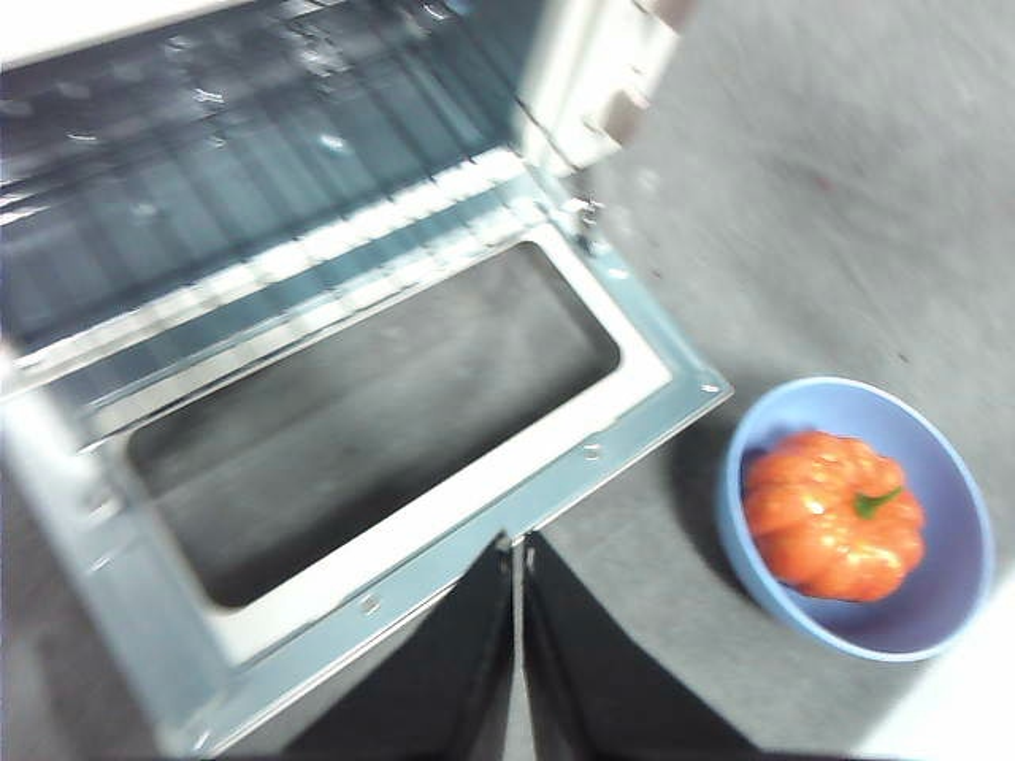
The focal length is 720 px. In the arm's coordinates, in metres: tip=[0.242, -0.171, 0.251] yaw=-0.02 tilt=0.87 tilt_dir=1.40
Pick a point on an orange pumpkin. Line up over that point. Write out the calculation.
Orange pumpkin: pixel (830, 506)
Going straight down, the gripper lands at: (434, 690)
Gap right in the image ≈ 0.183 m
Gap up in the image ≈ 0.080 m
Image right, in the arm's axes = (cos(yaw), sin(yaw)) = (cos(-0.02), sin(-0.02)) = (1.000, -0.020)
Image up, in the arm's axes = (-sin(yaw), cos(yaw)) = (0.020, 1.000)
Move = gap right × image right + gap up × image up = 0.183 × (1.000, -0.020) + 0.080 × (0.020, 1.000) = (0.185, 0.076) m
New position = tip + move = (0.242, -0.171) + (0.185, 0.076) = (0.427, -0.095) m
Length of the move = √(0.185² + 0.076²) = 0.200 m
Already lined up (within 0.02 m)? 0.200 ≥ 0.02, so no
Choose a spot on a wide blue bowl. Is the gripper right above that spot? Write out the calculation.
Wide blue bowl: pixel (911, 625)
Going straight down, the gripper lands at: (434, 690)
Gap right in the image ≈ 0.224 m
Gap up in the image ≈ 0.028 m
Image right, in the arm's axes = (cos(yaw), sin(yaw)) = (cos(-0.02), sin(-0.02)) = (1.000, -0.020)
Image up, in the arm's axes = (-sin(yaw), cos(yaw)) = (0.020, 1.000)
Move = gap right × image right + gap up × image up = 0.224 × (1.000, -0.020) + 0.028 × (0.020, 1.000) = (0.225, 0.024) m
New position = tip + move = (0.242, -0.171) + (0.225, 0.024) = (0.467, -0.147) m
Length of the move = √(0.225² + 0.024²) = 0.226 m
Lined up (within 0.02 m)? 0.226 ≥ 0.02, so no
